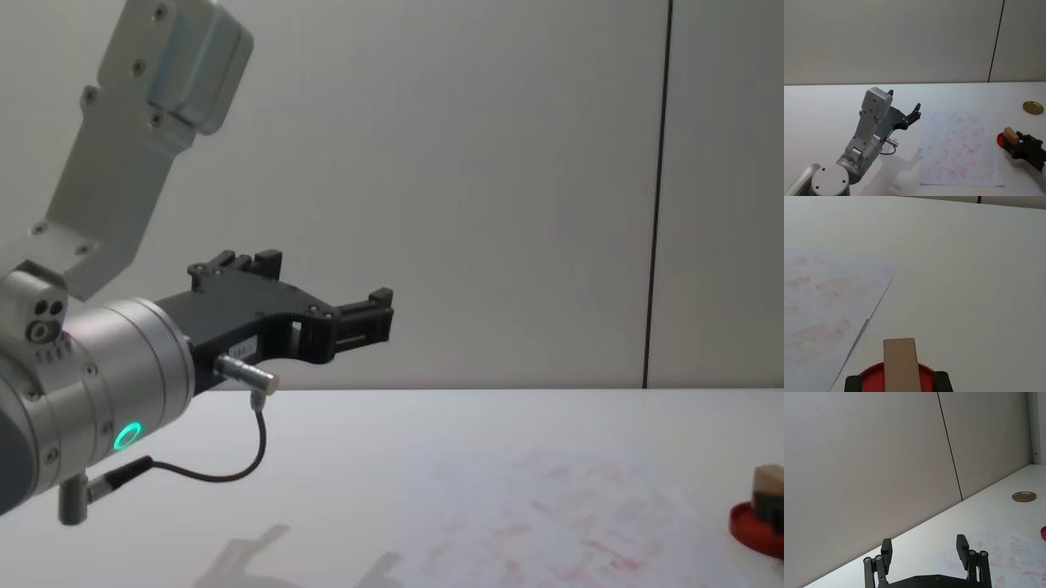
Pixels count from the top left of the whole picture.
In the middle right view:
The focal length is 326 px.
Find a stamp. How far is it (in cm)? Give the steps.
Position in the image: (902, 389)
Opposite edges: (884, 390), (920, 388)
Size in pixels = √((920 − 884)² + (390 − 388)²) = 36 px
Physical size ≈ 1.8 cm
Depth = focal length × physical size ÷ size in pixels = 326 × 1.8 ÷ 36 = 16.3 cm
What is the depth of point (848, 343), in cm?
24.7
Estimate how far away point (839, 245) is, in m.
0.351
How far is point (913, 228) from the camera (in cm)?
37.3
